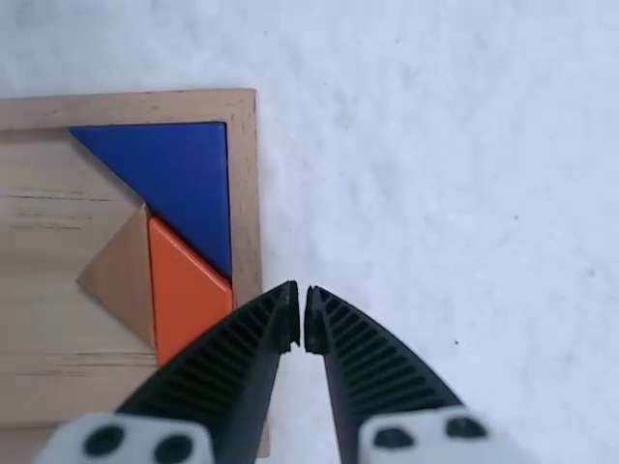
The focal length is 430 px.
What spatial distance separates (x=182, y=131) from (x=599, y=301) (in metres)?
0.15

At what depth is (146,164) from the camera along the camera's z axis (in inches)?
5.33

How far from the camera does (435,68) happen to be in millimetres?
142

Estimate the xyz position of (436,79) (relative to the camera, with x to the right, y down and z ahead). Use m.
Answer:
(0.038, -0.050, 0.142)

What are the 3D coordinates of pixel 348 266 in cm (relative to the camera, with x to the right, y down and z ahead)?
(0.9, 1.2, 14.9)

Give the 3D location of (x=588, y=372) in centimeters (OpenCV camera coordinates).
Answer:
(9.5, 5.0, 15.5)

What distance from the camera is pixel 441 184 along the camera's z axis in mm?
146

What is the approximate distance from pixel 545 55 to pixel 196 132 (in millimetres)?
114

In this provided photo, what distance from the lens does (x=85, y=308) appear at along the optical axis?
0.15 metres

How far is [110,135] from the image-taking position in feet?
0.44

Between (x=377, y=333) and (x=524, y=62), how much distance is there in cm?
10.2

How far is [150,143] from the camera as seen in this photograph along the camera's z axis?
0.14 meters

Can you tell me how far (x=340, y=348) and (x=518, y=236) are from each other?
3.25 inches

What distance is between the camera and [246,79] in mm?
142

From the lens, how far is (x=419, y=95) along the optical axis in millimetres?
143

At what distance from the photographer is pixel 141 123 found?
0.14 m

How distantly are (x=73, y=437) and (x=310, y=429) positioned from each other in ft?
0.33
